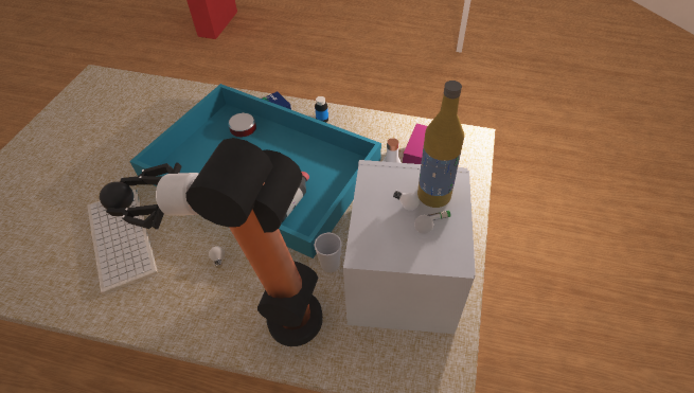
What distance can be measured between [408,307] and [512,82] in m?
2.073

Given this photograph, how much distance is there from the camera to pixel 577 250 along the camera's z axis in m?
1.973

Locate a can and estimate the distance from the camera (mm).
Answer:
(242, 125), 1536 mm

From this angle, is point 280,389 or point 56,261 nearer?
point 56,261

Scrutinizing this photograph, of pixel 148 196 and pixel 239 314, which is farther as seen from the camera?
pixel 148 196

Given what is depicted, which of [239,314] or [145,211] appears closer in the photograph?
[145,211]

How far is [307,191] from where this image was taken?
1403 mm

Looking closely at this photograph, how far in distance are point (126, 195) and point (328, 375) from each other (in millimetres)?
566

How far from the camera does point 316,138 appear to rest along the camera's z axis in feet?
5.054

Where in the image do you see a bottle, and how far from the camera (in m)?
(442,150), 0.885 m

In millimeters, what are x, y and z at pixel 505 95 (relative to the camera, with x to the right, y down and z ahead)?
(908, -575, 2622)

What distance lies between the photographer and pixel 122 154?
1.524 meters

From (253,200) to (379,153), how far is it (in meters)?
0.738

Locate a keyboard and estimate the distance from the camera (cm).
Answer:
(120, 248), 128.6 cm

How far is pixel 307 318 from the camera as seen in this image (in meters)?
1.111

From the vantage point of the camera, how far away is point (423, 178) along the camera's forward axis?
3.204 feet

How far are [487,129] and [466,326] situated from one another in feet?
2.316

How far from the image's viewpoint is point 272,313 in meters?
1.016

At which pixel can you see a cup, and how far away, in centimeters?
[328, 247], 122.8 centimeters

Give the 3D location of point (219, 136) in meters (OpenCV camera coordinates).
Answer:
(-0.405, -0.196, 1.559)

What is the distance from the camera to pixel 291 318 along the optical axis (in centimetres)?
100.9
